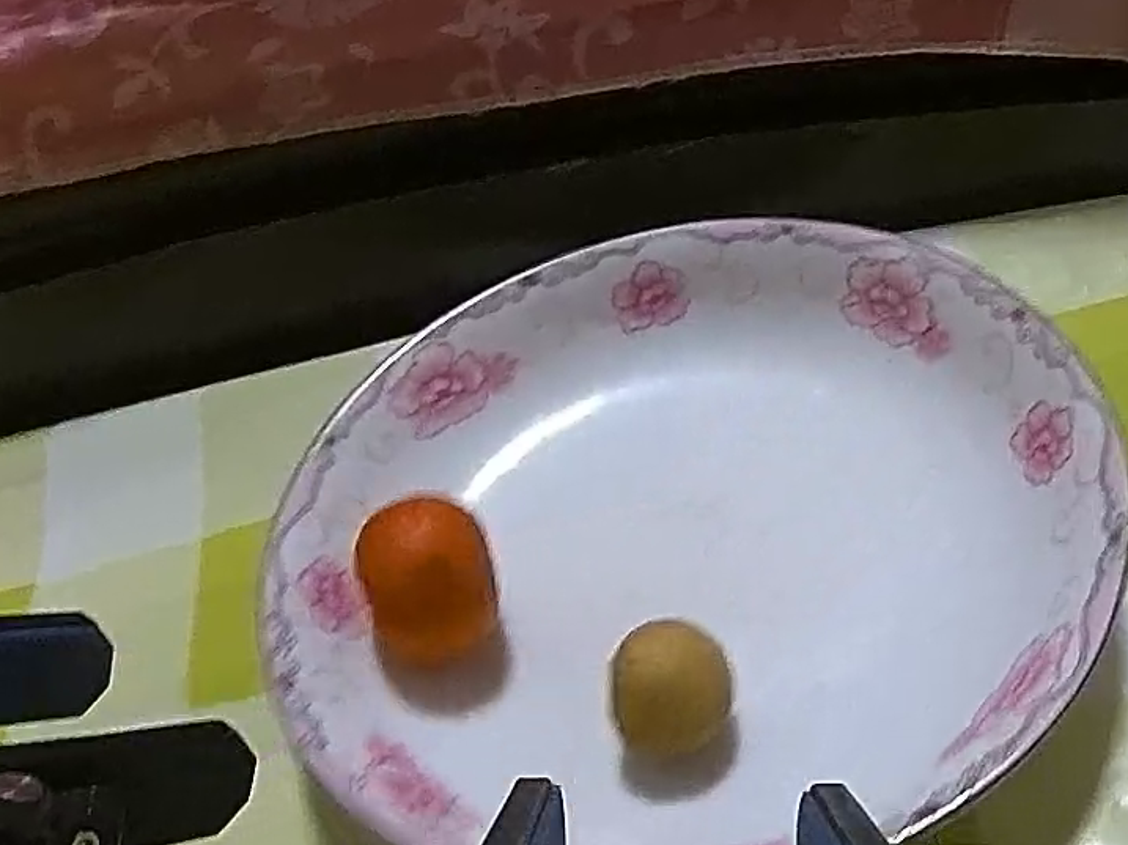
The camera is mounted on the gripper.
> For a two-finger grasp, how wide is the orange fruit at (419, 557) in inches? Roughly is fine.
1 inch.
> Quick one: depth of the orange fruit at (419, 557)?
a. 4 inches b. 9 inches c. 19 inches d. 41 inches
b.
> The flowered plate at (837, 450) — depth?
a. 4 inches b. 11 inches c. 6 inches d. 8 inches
b.
